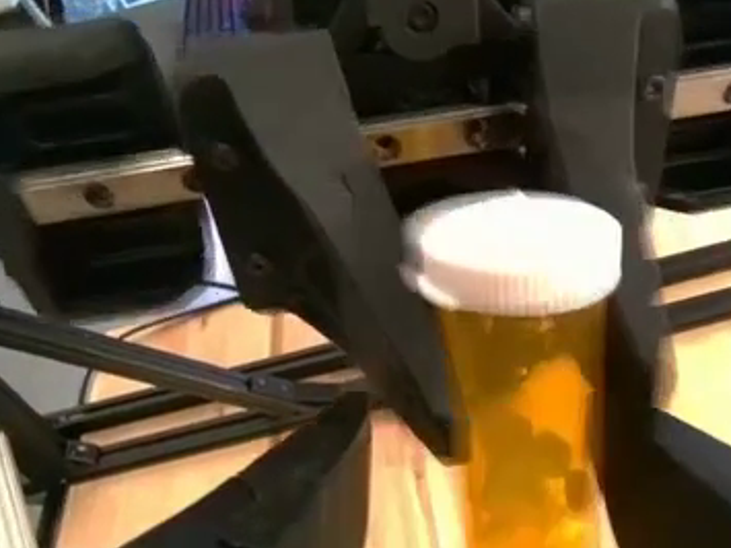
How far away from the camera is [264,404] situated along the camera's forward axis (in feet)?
1.83

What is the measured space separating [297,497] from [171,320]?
26.99 inches

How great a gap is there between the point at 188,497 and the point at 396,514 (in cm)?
18.0

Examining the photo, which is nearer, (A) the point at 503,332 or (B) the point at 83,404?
(A) the point at 503,332

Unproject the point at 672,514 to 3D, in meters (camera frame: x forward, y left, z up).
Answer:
(0.074, -0.036, -0.028)

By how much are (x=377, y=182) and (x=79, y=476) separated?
22.76 inches

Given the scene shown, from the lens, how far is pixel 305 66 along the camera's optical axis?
0.390ft

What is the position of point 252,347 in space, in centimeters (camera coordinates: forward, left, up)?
(66.6, 10.9, -7.2)

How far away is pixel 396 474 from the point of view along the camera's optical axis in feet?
1.72

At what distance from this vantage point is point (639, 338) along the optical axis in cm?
9.5

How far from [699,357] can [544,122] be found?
0.49 meters

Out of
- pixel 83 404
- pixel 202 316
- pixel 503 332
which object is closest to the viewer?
pixel 503 332

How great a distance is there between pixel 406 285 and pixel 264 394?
0.47m

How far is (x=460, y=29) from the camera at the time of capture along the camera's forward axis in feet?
0.40

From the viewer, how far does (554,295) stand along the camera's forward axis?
0.09 metres

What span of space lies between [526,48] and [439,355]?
0.198 feet

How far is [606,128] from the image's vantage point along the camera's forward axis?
0.11 m

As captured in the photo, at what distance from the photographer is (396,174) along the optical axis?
138 mm

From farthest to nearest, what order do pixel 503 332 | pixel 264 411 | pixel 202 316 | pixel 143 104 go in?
1. pixel 202 316
2. pixel 264 411
3. pixel 143 104
4. pixel 503 332

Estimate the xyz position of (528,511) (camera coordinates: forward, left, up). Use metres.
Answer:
(0.099, -0.025, -0.036)

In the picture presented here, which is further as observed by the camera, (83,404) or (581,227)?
(83,404)

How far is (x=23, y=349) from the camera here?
487mm

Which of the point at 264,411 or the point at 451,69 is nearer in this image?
the point at 451,69
